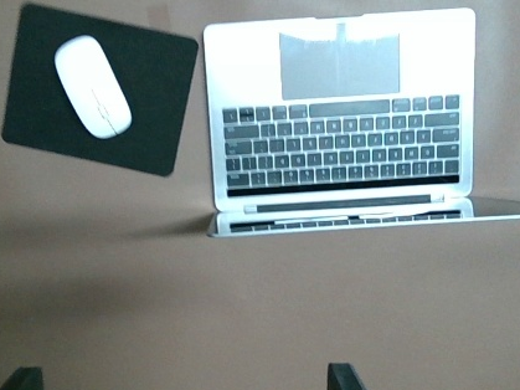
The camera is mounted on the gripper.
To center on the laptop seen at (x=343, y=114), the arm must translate right.
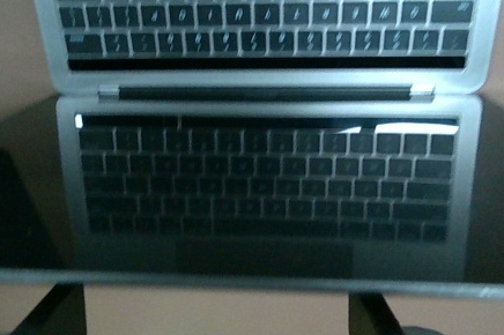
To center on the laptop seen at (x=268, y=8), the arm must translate right.
